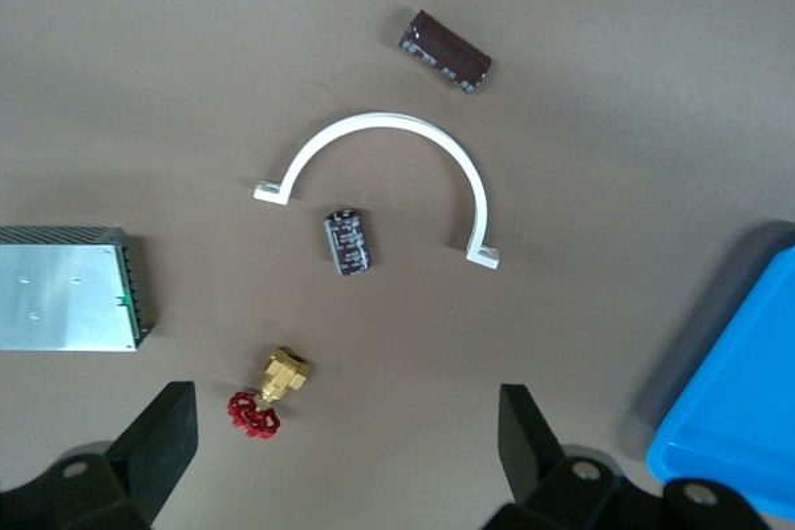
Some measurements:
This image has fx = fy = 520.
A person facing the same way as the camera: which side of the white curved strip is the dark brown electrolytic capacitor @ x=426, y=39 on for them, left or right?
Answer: right
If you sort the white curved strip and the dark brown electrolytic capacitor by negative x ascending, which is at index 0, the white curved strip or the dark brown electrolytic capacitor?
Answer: the dark brown electrolytic capacitor
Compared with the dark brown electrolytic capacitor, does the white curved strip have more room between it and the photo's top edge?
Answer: yes
